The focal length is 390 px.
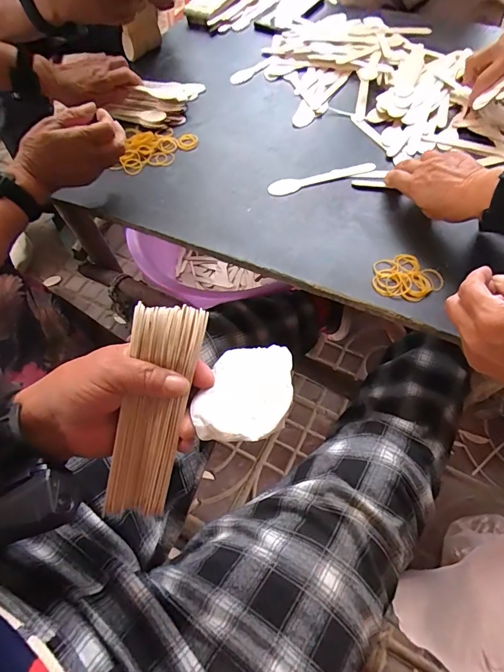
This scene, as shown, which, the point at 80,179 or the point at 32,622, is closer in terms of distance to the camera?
the point at 32,622

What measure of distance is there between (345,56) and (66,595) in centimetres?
84.4

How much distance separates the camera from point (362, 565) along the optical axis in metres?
0.362

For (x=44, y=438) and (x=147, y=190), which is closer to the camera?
(x=44, y=438)

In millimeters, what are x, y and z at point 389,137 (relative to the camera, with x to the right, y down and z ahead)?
(206, -299, 591)

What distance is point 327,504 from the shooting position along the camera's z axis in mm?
389

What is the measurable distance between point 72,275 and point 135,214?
23.03 inches

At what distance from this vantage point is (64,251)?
1.077 meters

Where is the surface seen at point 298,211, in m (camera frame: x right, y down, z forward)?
(0.063, -0.167, 0.528)

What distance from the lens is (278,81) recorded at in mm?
692

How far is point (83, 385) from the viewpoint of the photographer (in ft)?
0.873

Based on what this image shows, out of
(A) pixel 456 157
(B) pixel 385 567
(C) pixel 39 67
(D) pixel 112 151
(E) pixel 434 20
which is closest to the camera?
(B) pixel 385 567

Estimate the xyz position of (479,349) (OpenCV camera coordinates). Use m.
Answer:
(0.181, 0.011, 0.314)

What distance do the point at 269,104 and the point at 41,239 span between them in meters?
0.747

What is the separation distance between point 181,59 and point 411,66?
1.310 feet

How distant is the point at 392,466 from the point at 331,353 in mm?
504

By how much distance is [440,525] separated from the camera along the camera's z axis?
72.4cm

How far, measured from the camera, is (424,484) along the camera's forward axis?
41.8 cm

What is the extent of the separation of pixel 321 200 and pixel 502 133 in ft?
0.992

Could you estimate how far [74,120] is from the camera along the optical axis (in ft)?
1.549

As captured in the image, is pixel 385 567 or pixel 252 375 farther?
pixel 385 567

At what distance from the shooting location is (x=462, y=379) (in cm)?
56.3

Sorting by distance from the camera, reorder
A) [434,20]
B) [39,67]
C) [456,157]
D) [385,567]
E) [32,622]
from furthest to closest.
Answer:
[434,20]
[39,67]
[456,157]
[385,567]
[32,622]
